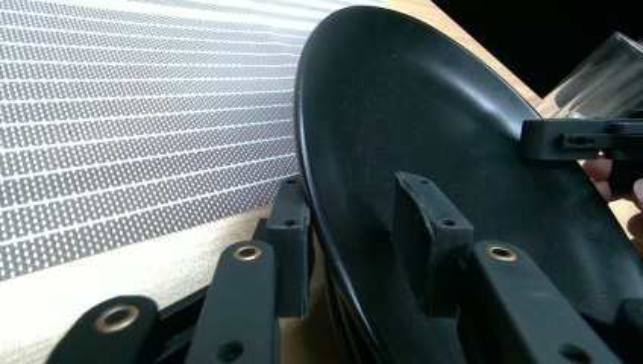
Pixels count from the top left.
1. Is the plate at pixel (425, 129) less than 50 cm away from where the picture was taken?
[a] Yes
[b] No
[a] Yes
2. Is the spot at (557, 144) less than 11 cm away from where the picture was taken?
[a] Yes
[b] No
[b] No
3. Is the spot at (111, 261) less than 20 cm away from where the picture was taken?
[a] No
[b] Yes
[b] Yes
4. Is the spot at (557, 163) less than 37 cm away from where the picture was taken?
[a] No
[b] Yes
[b] Yes
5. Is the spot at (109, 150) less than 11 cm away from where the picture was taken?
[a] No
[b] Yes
[a] No
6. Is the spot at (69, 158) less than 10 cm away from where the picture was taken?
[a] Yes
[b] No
[b] No
